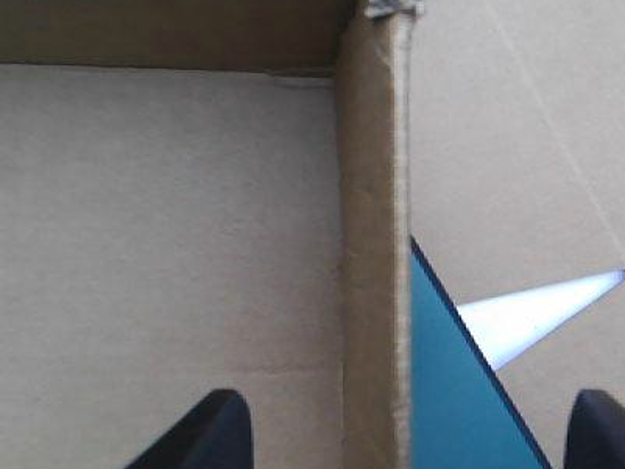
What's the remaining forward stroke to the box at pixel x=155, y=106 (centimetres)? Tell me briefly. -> About 13.4 centimetres along the axis.
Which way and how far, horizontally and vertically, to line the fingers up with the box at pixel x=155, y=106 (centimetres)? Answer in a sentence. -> Translate 7.6 centimetres to the left and 2.8 centimetres up.
